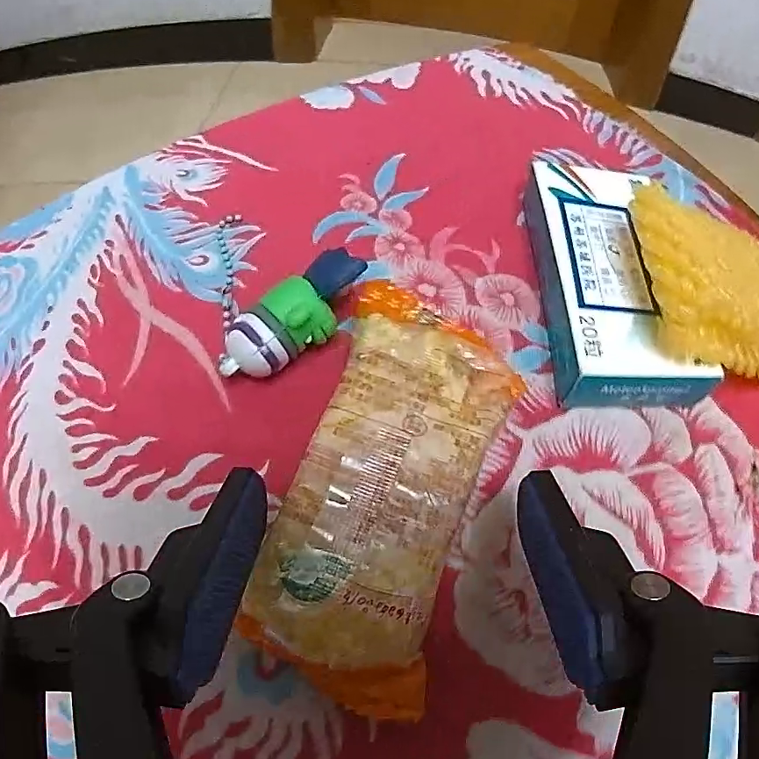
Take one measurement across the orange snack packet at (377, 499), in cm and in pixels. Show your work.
Real size ≈ 3.8 cm
Edges: (297, 473), (457, 525)
Size in pixels = √((457 - 297)² + (525 - 473)²) = 168 px
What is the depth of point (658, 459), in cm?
14.6
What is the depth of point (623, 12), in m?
1.15
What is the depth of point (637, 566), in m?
0.13
